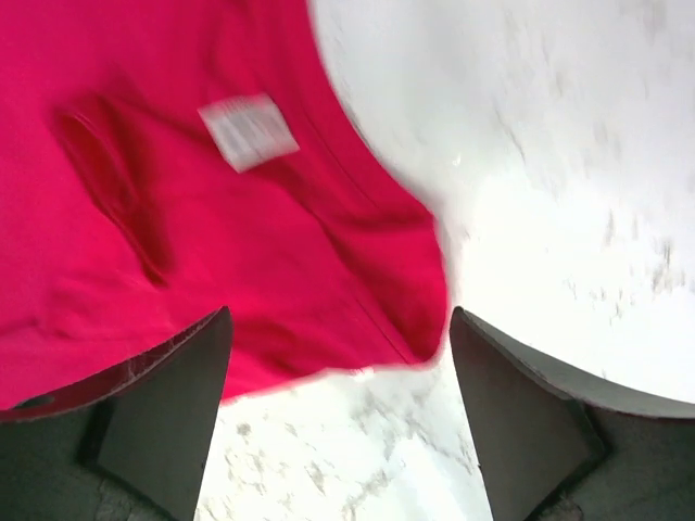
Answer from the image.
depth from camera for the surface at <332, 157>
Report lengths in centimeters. 21.2 cm
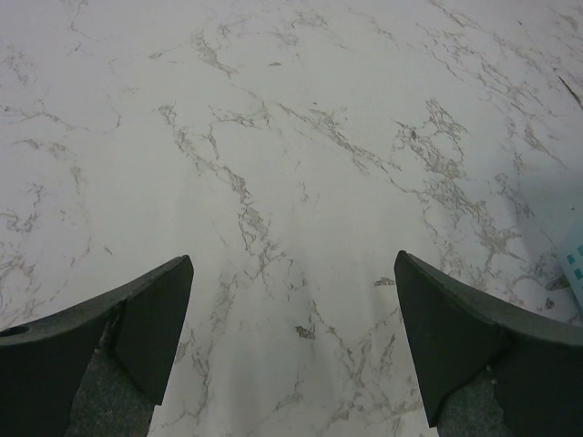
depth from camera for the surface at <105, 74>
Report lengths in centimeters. 31.0 cm
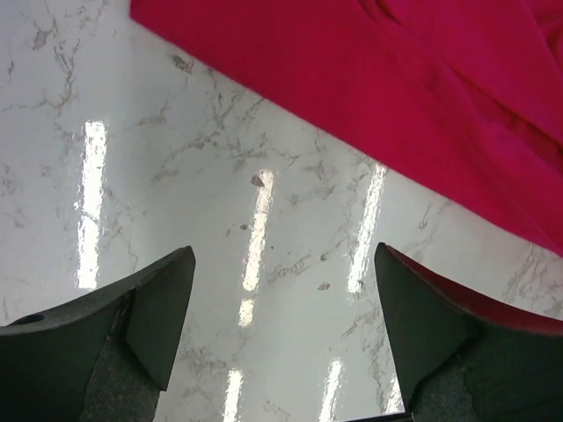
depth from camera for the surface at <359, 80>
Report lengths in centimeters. 24.3 cm
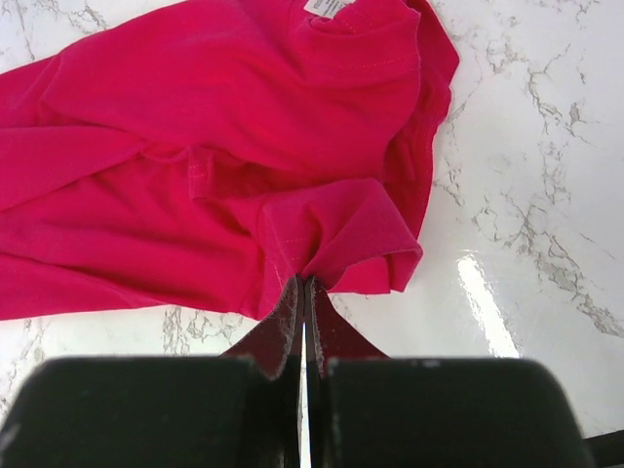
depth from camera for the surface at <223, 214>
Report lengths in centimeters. 27.8 cm
